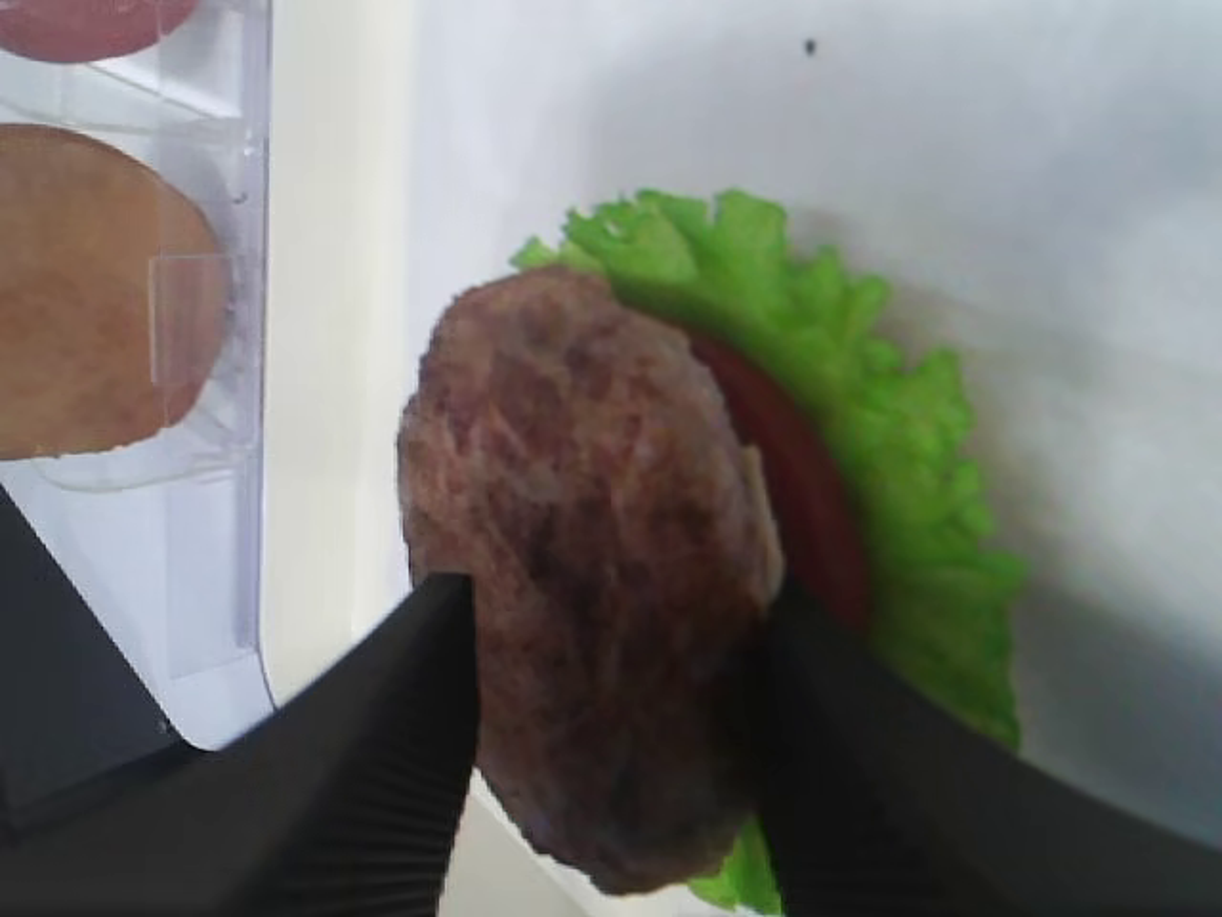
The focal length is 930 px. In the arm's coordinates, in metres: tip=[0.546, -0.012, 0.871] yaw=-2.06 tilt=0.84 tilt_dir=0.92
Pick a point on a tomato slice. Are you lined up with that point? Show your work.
Tomato slice: pixel (812, 507)
Where the gripper would land, going straight down: (613, 620)
Error right in the picture ≈ 0.014 m
Error up in the picture ≈ 0.014 m
Picture right, in the arm's axes = (cos(yaw), sin(yaw)) = (cos(-2.06), sin(-2.06)) = (-0.470, -0.883)
Picture up, in the arm's axes = (-sin(yaw), cos(yaw)) = (0.883, -0.470)
Move = error right × picture right + error up × picture up = 0.014 × (-0.470, -0.883) + 0.014 × (0.883, -0.470) = (0.006, -0.019) m
Target = tip + move = (0.546, -0.012) + (0.006, -0.019) = (0.552, -0.031) m
Length of the move = √(0.006² + (-0.019)²) = 0.01992 m
Lined up (within 0.02 m)? 0.01992 < 0.02, so yes
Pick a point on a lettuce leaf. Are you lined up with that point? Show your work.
Lettuce leaf: pixel (715, 268)
Where the gripper would land, going straight down: (613, 620)
Error right in the picture ≈ -0.008 m (as if seen from straight overhead; perspective puts the point's pixel right of the landing spot)
Error up in the picture ≈ 0.043 m
Picture right, in the arm's axes = (cos(yaw), sin(yaw)) = (cos(-2.06), sin(-2.06)) = (-0.470, -0.883)
Picture up, in the arm's axes = (-sin(yaw), cos(yaw)) = (0.883, -0.470)
Move = error right × picture right + error up × picture up = -0.008 × (-0.470, -0.883) + 0.043 × (0.883, -0.470) = (0.042, -0.013) m
Target = tip + move = (0.546, -0.012) + (0.042, -0.013) = (0.588, -0.025) m
Length of the move = √(0.042² + (-0.013)²) = 0.044 m
Lined up (within 0.02 m)? 0.044 ≥ 0.02, so no
